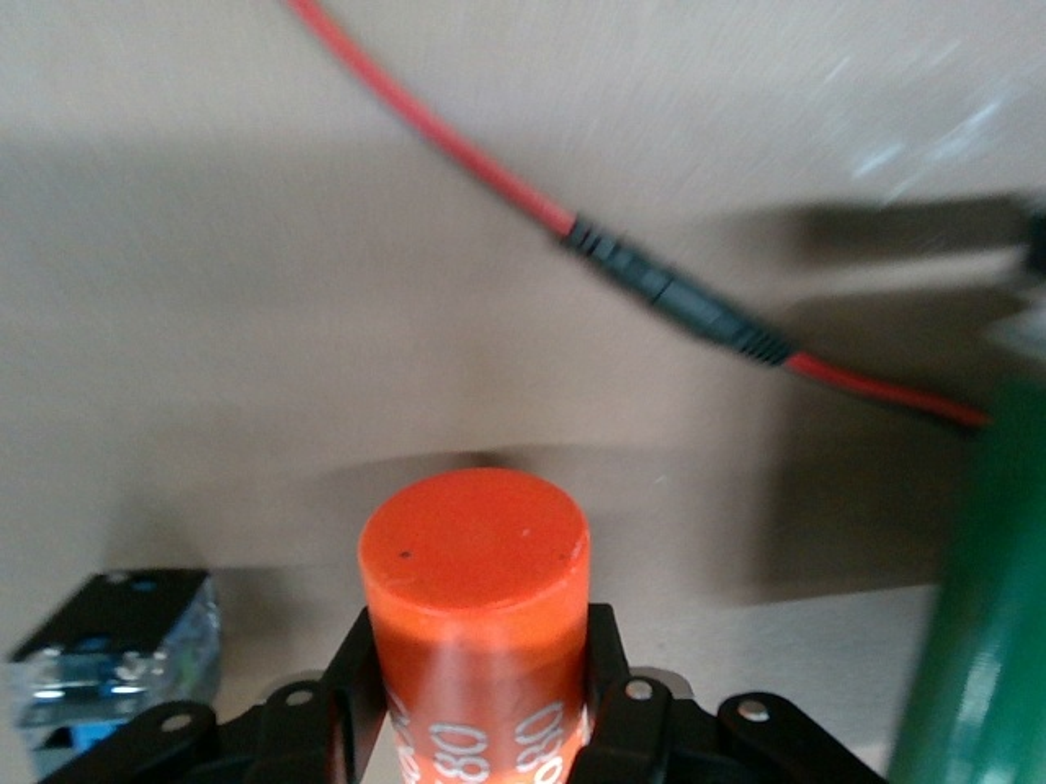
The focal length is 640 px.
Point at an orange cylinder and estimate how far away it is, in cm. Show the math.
Location: (474, 556)
Opposite edges: (373, 626), (585, 626)
Apparent span = 585 - 373 = 212 px
True span ≈ 4.4 cm
Distance from the camera = focal length * true span / apparent span = 640 * 4.4 / 212 = 13.3 cm
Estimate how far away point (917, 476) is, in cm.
17.4
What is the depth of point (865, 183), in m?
0.14
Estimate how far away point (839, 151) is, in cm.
13.7
